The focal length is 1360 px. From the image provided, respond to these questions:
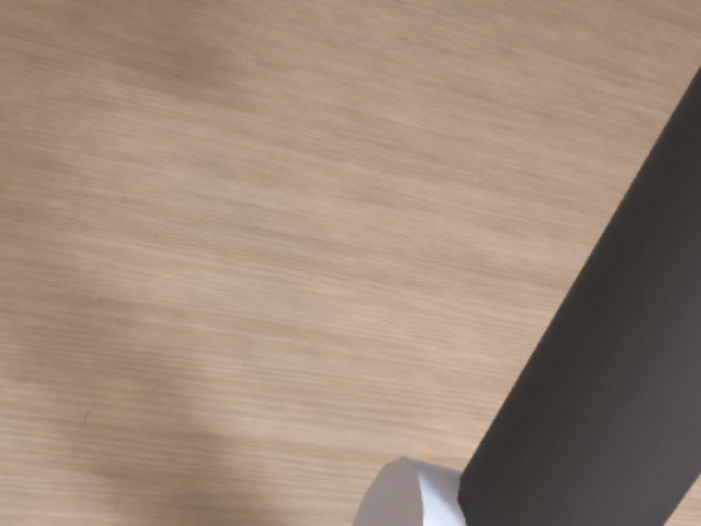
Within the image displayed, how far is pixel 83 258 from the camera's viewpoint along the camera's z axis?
838mm

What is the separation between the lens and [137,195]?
3.040 feet

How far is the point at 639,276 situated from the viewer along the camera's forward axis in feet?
1.39

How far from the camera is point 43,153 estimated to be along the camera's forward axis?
0.93 metres

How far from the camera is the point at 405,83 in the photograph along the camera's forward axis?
51.07 inches

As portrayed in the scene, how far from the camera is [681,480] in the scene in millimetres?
455

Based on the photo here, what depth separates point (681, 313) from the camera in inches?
16.36

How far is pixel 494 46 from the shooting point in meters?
1.50
